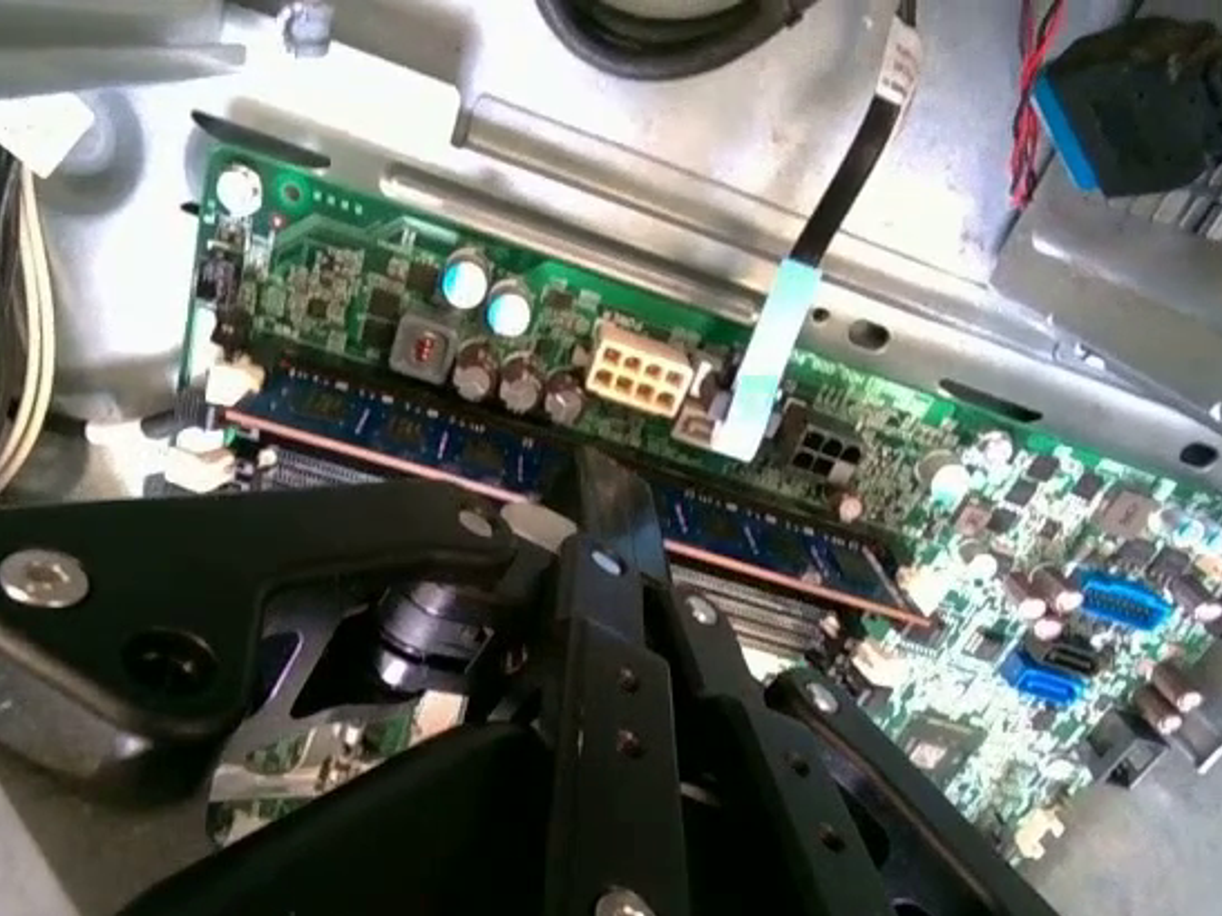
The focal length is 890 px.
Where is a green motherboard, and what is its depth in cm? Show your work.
Pixel: (1046, 602)
Edges: (188, 342), (1196, 703)
Size in pixels = sqrt((1196 - 188)^2 + (703 - 342)^2) = 1071 px
Real size ≈ 23.8 cm
Depth = focal length * real size / size in pixels = 890 * 23.8 / 1071 = 19.8 cm
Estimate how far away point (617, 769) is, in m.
0.08
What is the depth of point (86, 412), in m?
0.19
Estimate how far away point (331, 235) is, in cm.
16.4
